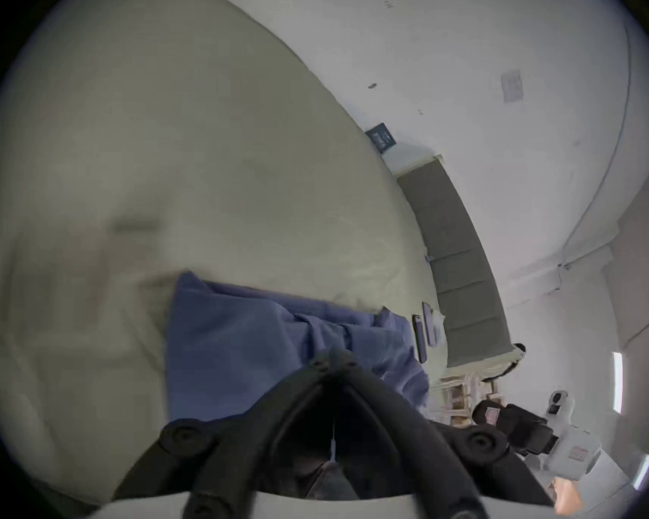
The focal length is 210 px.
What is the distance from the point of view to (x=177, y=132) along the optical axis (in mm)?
162

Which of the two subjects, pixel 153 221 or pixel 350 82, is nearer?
pixel 153 221

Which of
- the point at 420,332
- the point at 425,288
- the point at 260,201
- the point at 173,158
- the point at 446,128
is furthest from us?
the point at 446,128

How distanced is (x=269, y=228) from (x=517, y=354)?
3.253ft

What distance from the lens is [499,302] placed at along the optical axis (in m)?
0.675

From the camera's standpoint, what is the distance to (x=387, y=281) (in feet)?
1.597

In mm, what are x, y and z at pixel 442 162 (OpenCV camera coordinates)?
(731, -618, 1123)

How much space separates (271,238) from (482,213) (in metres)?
2.059

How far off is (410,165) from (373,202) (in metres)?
0.837

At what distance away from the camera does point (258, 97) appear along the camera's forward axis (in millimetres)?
301

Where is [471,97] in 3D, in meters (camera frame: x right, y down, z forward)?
(0.790, -0.909, 0.764)

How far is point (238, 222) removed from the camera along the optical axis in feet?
0.665

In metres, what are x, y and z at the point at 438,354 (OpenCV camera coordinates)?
(0.425, 0.361, 0.675)

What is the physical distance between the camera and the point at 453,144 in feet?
3.501

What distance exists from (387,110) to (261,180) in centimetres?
103.7

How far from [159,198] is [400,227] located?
0.762 meters

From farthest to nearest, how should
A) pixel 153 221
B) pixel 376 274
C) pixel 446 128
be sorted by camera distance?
pixel 446 128, pixel 376 274, pixel 153 221

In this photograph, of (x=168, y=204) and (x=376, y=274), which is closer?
(x=168, y=204)

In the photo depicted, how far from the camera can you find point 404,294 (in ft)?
1.858

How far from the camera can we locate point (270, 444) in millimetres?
45

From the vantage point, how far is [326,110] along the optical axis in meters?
0.607

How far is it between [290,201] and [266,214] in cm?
5.6

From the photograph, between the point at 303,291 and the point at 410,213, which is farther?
the point at 410,213
